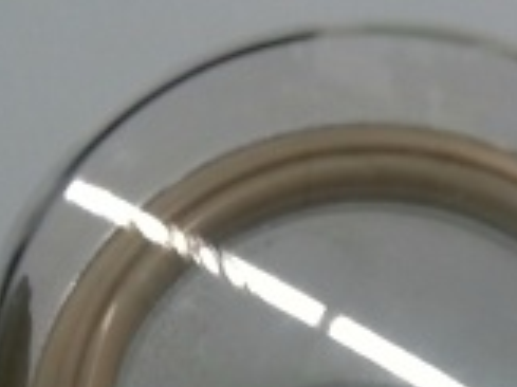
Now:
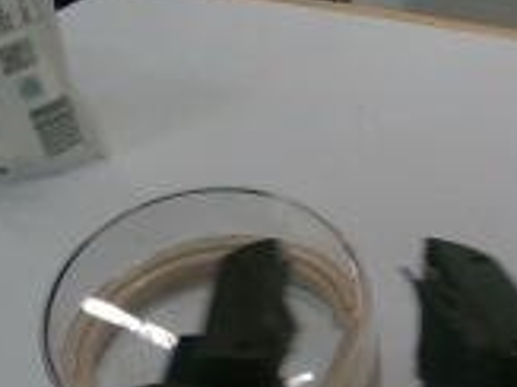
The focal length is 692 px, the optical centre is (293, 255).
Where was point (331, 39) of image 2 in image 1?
out of view
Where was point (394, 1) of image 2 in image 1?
out of view
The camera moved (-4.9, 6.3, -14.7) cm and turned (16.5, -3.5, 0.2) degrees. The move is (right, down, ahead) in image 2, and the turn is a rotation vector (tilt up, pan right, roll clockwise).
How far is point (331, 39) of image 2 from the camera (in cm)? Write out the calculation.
Match in image 1: out of view, so can't triangulate
Depth ≈ 51.7 cm
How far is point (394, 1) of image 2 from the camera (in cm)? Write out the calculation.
Match in image 1: out of view, so can't triangulate
Depth ≈ 186.8 cm
